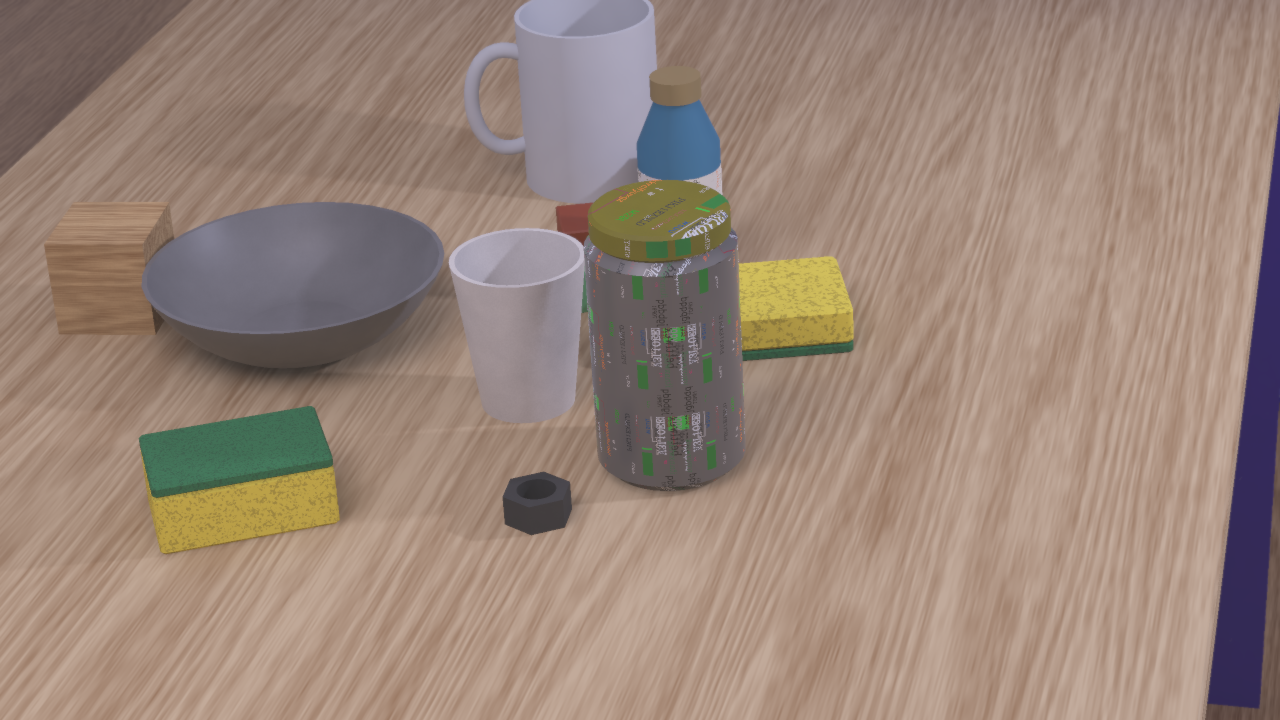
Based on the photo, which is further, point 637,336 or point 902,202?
point 902,202

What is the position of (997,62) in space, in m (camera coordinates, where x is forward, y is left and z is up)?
(1.976, -0.255, 0.212)

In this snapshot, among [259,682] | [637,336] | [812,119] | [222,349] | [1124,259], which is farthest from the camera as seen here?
[812,119]

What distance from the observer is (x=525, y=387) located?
5.008ft

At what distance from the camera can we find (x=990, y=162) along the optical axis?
71.74 inches

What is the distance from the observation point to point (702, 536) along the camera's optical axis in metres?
1.424

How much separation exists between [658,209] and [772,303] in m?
0.186

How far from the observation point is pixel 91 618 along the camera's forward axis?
1385 mm

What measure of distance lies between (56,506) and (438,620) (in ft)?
0.816

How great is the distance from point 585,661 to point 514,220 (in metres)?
0.511

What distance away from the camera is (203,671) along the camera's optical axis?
1.337 meters

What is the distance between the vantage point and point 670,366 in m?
1.425

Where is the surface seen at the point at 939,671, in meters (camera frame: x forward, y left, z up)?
(1.305, -0.141, -0.147)

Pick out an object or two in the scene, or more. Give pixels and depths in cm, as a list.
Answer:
- jar (665, 334): 141.7 cm
- nut (537, 503): 142.9 cm

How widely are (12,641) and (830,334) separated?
19.55 inches

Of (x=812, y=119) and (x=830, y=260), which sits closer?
(x=830, y=260)

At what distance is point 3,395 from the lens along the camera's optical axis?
5.255 ft

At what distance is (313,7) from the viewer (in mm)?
2149
